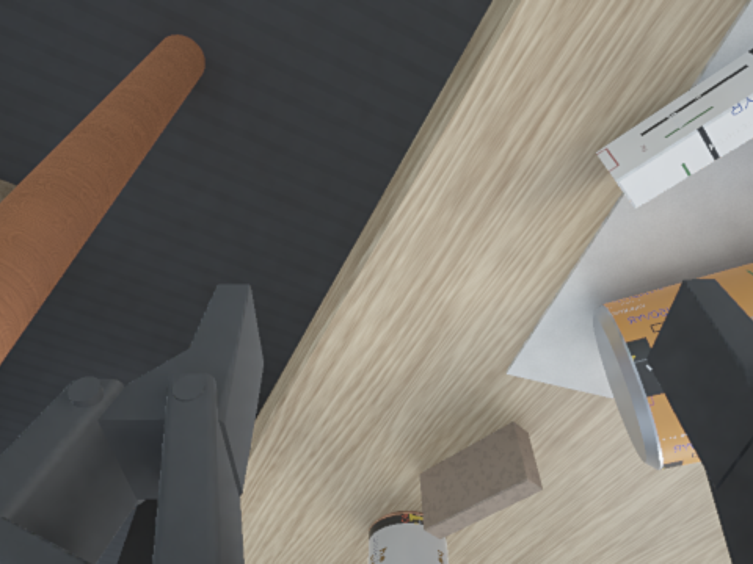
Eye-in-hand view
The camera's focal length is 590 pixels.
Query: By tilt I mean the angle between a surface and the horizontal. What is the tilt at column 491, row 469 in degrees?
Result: 90°
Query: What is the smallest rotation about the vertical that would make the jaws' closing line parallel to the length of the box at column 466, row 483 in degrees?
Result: 45°
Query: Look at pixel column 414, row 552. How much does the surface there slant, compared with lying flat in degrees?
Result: 90°
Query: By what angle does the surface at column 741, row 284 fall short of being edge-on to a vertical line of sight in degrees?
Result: 10°
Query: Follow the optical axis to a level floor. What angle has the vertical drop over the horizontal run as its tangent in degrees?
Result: 52°
